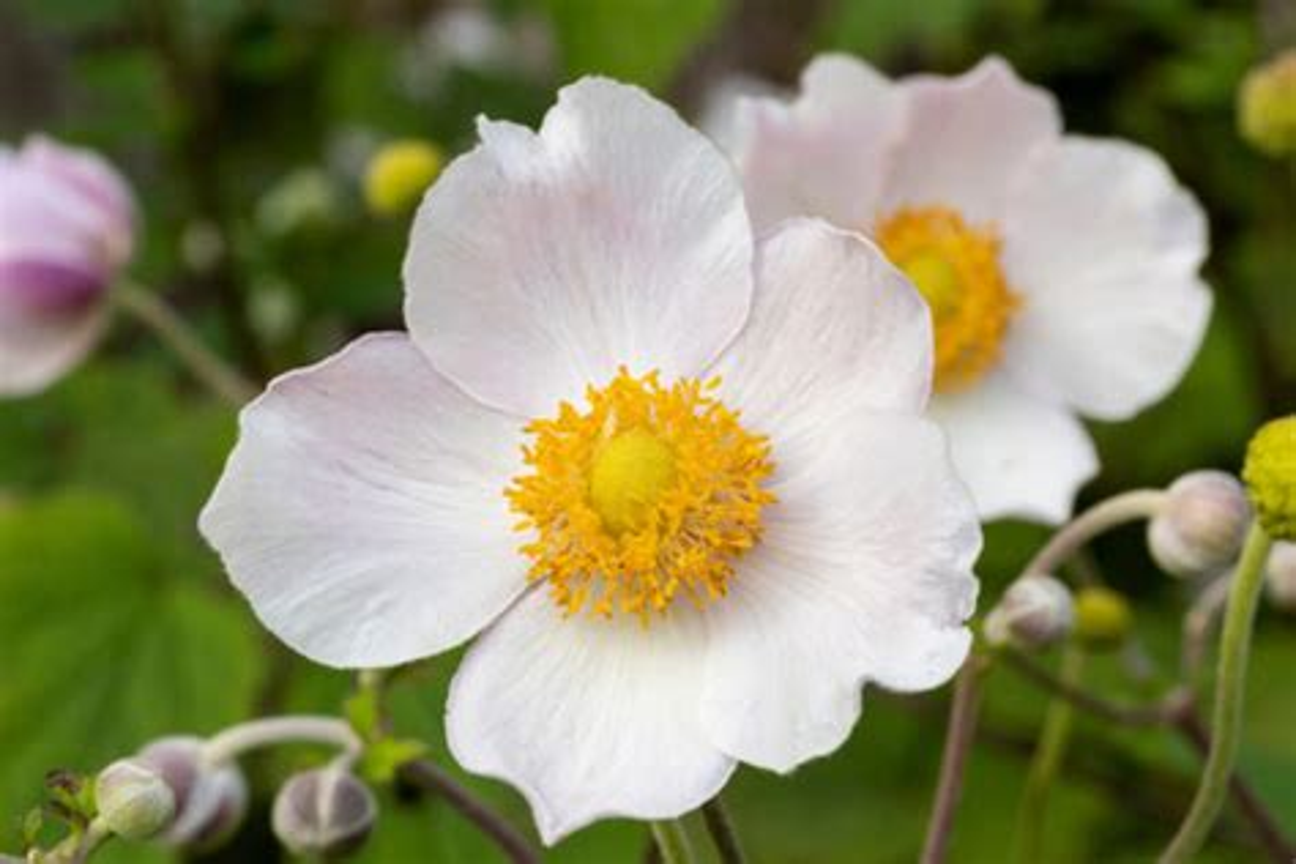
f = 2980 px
From the green stem at (184, 343) to the white petal at (843, 591) it is 13 centimeters.
The camera sees the white petal at (843, 591) at a depth of 25 centimeters.
The distance of the flower stem at (280, 736) from the white flower at (613, 474) is about 4 centimeters.
From where the picture was taken, the white flower at (613, 474) is about 26 centimeters away.
Straight-line distance, the flower bud at (198, 794) to the flower center disc at (641, 496): 5 centimeters.
